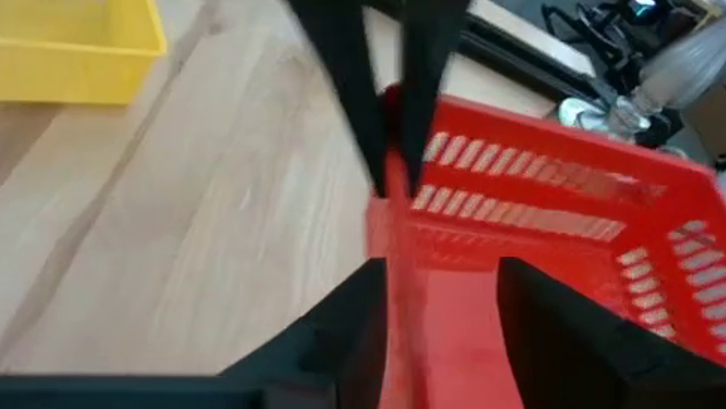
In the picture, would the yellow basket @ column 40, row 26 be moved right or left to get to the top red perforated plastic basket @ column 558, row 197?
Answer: right
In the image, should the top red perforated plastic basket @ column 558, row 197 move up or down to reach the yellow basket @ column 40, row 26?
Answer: up
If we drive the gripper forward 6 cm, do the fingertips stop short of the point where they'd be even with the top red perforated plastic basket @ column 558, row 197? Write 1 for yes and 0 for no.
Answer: 1
